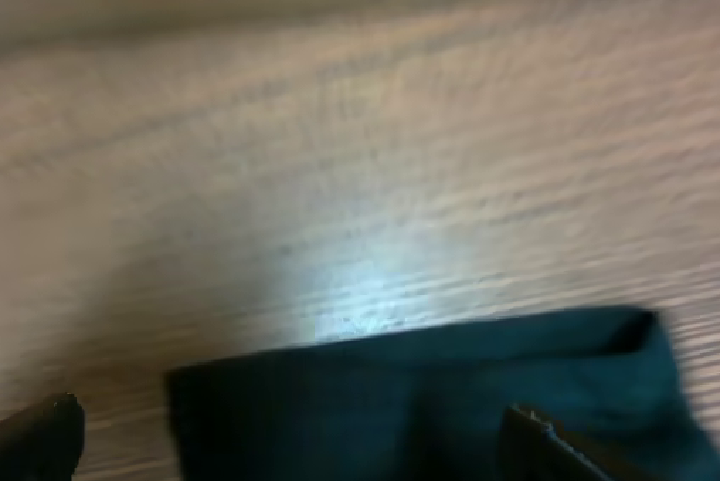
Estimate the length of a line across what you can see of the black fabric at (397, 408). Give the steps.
Physical size ≈ 15.6 cm
Endpoints: (170, 410), (688, 407)
Apparent size = √((688 − 170)² + (410 − 407)²) = 518 px
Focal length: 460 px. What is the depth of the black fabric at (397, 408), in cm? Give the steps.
Depth = focal length × physical size ÷ apparent size = 460 × 15.6 ÷ 518 = 13.9 cm
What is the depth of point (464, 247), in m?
0.15
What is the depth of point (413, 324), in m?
0.14
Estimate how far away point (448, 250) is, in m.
0.15
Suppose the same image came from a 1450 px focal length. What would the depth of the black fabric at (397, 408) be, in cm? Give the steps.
Depth = focal length × physical size ÷ apparent size = 1450 × 15.6 ÷ 518 = 43.7 cm
